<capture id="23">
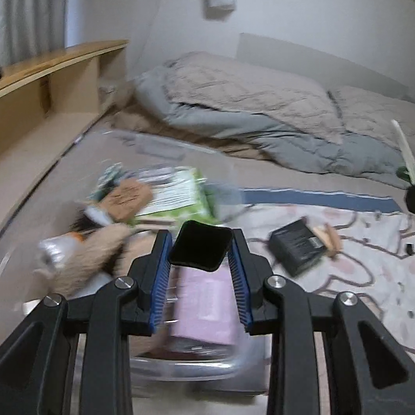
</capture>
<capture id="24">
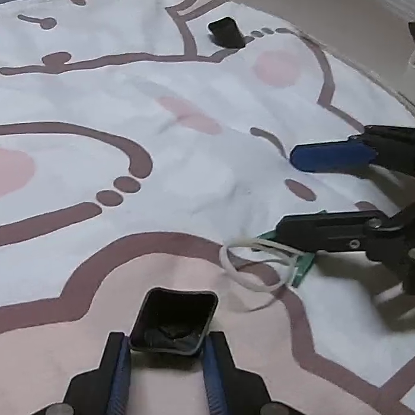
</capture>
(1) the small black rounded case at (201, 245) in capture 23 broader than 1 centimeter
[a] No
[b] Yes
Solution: [b]
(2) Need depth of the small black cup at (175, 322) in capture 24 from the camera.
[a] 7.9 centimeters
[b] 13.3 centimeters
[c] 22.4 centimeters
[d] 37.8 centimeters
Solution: [b]
